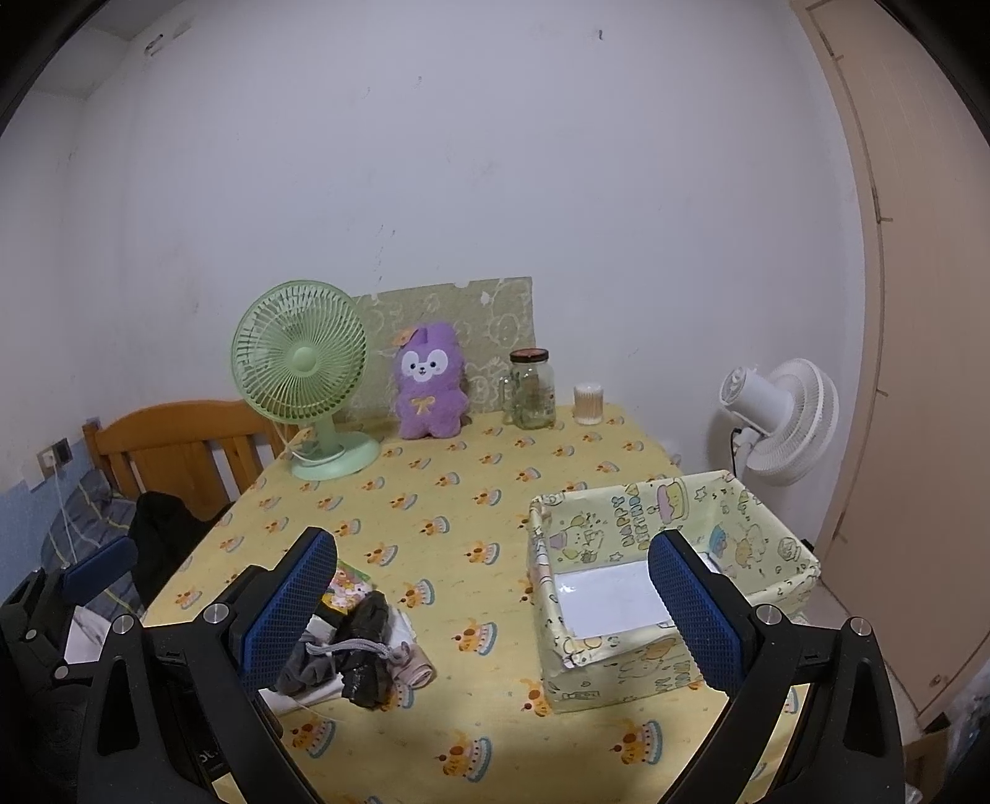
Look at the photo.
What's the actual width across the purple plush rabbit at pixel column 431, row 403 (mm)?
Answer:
122 mm
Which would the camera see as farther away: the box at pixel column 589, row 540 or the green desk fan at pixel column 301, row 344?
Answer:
the green desk fan
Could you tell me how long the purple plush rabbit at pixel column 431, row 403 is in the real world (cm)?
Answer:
22.2 cm
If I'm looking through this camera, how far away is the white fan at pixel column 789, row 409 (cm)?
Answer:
62.3 cm
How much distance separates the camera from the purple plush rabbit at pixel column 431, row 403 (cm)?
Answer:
69.6 cm
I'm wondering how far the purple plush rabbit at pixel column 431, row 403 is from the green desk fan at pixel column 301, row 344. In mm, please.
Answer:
277 mm
